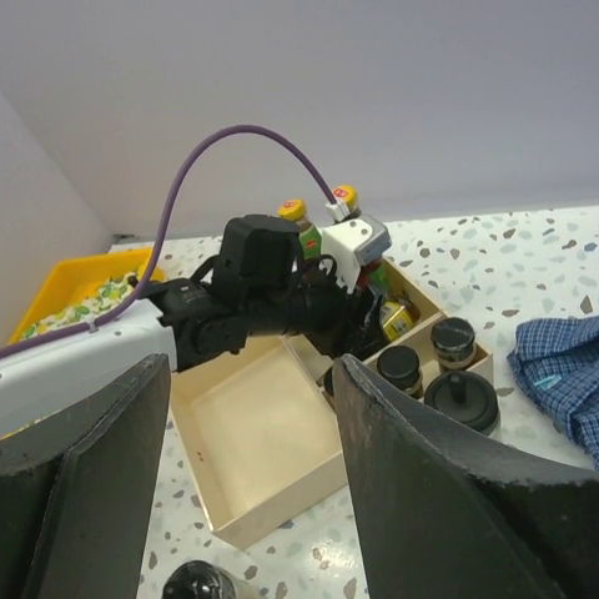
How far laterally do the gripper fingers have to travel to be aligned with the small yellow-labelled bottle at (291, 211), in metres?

Right by 0.039 metres

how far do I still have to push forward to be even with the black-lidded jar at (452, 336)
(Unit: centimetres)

20.4 centimetres

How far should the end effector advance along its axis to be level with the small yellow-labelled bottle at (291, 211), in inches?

12.0 inches

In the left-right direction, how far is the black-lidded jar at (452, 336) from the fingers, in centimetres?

Right by 19.6 centimetres

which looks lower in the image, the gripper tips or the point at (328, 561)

The point at (328, 561)

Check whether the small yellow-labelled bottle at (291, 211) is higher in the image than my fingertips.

Yes

